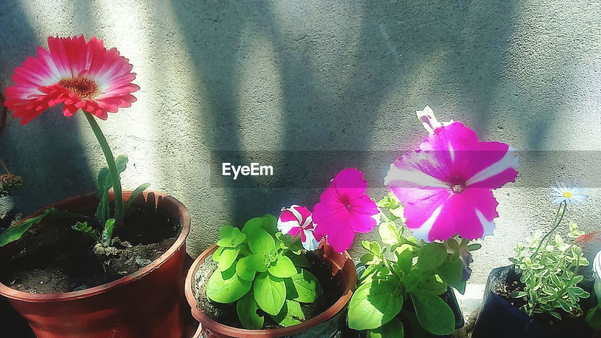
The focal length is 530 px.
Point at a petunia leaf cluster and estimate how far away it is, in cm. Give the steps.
Pixel: (405, 280)
Edge pixels: (395, 197), (395, 337)
Span in pixels = 337 - 197 = 140 px
Actual span ≈ 11.0 cm
Distance = focal length · actual span / span in pixels = 530 · 11.0 / 140 = 41.6 cm
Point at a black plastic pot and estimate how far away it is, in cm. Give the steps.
Pixel: (514, 316)
Edge pixels: (482, 303), (590, 337)
Span in pixels = √((590 - 482)² + (337 - 303)²) = 113 px
Actual span ≈ 9.4 cm
Distance = focal length · actual span / span in pixels = 530 · 9.4 / 113 = 44.1 cm
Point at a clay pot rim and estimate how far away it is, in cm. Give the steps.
Pixel: (265, 332)
Edge pixels: (188, 303), (343, 307)
Span in pixels = √((343 - 188)² + (307 - 303)²) = 155 px
Actual span ≈ 12.6 cm
Distance = focal length · actual span / span in pixels = 530 · 12.6 / 155 = 43.1 cm
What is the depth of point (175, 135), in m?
0.51
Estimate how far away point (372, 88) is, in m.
0.46
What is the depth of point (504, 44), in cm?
43.6
